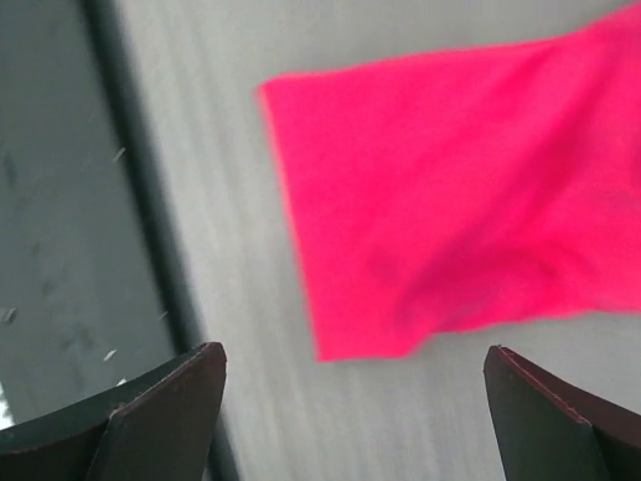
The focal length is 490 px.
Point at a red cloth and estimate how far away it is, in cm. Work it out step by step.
Position in the image: (570, 174)
Opposite edges: (507, 46), (564, 315)
Size in the image = sqrt((564 - 507)**2 + (315 - 46)**2) = 275 px
Actual size ~ 14.1 cm
Distance = focal length * actual size / size in the image = 490 * 14.1 / 275 = 25.1 cm
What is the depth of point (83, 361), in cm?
27.9
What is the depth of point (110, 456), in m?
0.083
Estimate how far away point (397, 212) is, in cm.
24.9
